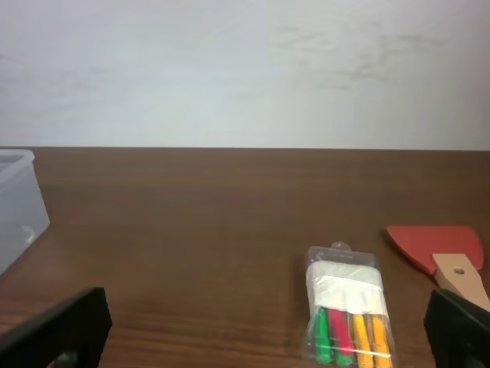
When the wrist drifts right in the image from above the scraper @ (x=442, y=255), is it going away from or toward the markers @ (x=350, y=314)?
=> Away from.
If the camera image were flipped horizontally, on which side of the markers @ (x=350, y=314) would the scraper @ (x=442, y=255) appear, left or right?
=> Left.
